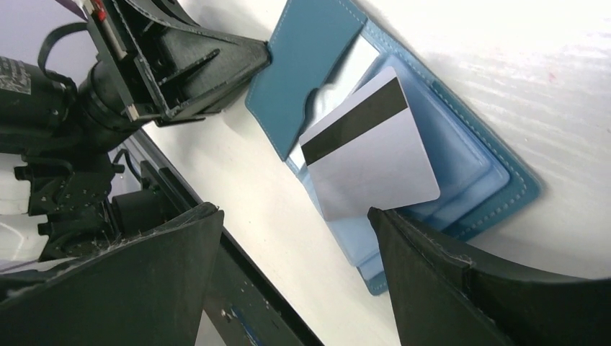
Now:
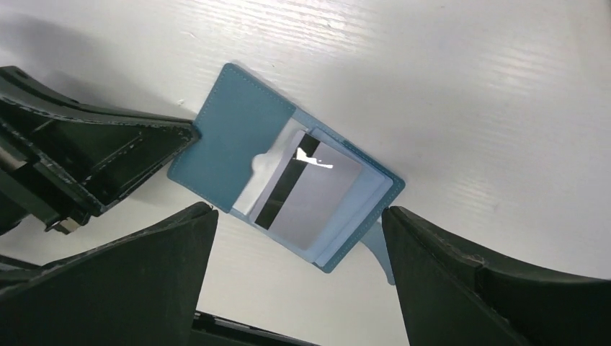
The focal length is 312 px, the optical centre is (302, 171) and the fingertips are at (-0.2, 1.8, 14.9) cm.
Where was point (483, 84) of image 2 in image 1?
out of view
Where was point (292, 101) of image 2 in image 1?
[368, 10]
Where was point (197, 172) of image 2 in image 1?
[266, 105]
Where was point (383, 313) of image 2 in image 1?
out of view
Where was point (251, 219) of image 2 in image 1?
[305, 181]
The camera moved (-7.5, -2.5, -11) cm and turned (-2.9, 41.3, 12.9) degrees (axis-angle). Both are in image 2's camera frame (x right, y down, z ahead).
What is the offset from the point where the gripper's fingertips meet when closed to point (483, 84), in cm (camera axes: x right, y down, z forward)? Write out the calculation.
Match in image 1: out of view, so can't triangulate
Depth: about 21.3 cm
Right of the camera: about 12.5 cm
Down from the camera: about -6.0 cm
Offset = (right, down, depth) - fingertips = (12.5, -6.0, 21.3) - (-0.2, 1.8, 14.9) = (12.7, -7.8, 6.4) cm
If I closed now, would that point be between the fingertips? no
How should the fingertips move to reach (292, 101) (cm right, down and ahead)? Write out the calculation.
Match in image 1: (368, 10)
Lens distortion: small
With the camera's turn undone = (368, 10) rotated by (2.9, -41.3, -12.9) degrees = (74, -25)
Disparity in x = 74 - 292 = -218 px
Pixels from centre = 74 - 302 = -228 px
Depth = (focal length * move right - pixels from centre * move ahead) / disparity = (312 * (-7.5) - (-228) * (-11)) / (-218) = (-2340 - 2508) / (-218) = -4848 / (-218) = 22.2 cm
Right of the camera = (x - centre x) * depth / focal length = (292 - 302) * 22.2 / 312 = -0.7 cm
Down from the camera = (y - centre y) * depth / focal length = (101 - 171) * 22.2 / 312 = -5.0 cm
Offset = (right, down, depth) - fingertips = (-0.7, -5.0, 22.2) - (-0.2, 1.8, 14.9) = (-0.5, -6.8, 7.3) cm
If I closed now, would that point be between the fingertips? no
